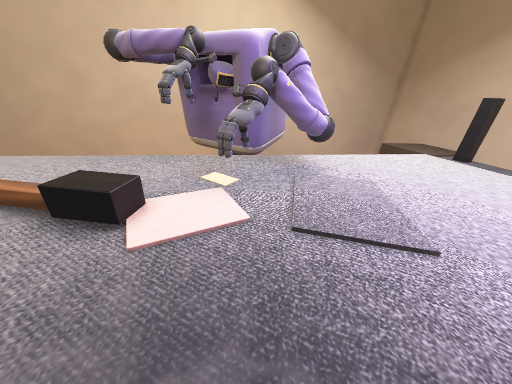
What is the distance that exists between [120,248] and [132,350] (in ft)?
0.50

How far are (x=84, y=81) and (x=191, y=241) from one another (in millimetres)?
1907

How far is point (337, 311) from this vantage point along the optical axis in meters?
0.23

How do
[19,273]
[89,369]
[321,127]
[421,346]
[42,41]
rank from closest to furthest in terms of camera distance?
[89,369], [421,346], [19,273], [321,127], [42,41]

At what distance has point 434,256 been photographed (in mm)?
323

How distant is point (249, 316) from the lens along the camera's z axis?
212mm

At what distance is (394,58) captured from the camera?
6.920 ft

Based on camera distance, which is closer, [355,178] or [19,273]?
[19,273]

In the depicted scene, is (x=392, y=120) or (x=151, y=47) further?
(x=392, y=120)

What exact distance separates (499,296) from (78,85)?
2268 millimetres

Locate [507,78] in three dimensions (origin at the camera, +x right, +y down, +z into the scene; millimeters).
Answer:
(1888, -852, 1493)

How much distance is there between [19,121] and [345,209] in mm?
2302

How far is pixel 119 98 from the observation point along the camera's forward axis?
1.60 meters

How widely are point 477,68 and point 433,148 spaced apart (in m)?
0.71

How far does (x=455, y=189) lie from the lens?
62.0 centimetres

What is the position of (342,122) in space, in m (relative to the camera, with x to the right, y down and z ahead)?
(0.983, -0.790, 2.261)

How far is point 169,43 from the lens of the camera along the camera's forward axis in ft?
2.06

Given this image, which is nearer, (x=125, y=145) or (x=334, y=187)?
(x=334, y=187)

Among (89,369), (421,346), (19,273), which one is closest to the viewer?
(89,369)

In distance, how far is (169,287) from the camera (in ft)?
0.78

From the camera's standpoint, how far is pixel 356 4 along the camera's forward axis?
5.872 feet

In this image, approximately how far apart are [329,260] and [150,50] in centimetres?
80.9

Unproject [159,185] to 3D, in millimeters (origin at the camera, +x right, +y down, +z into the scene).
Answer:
(-238, -16, 490)
